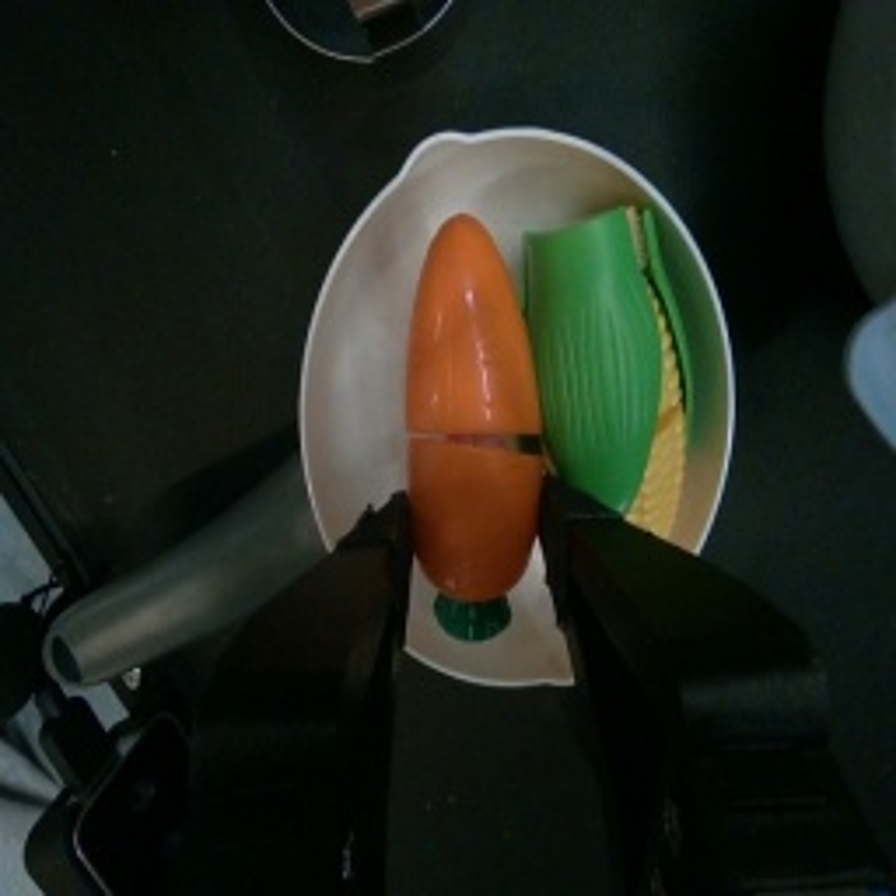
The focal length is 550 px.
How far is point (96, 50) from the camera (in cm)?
16.4
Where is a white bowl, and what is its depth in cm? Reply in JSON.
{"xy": [365, 246], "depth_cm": 14.9}
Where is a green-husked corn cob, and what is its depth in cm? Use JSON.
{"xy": [624, 334], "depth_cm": 13.6}
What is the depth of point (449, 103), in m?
0.162
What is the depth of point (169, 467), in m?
0.197
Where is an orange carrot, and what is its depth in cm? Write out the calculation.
Location: (474, 407)
Edges: (411, 431), (540, 425)
Apparent size = √((540 − 411)² + (431 − 425)²) = 129 px
Actual size ≈ 3.1 cm
Distance = focal length × actual size ÷ apparent size = 550 × 3.1 ÷ 129 = 13.2 cm
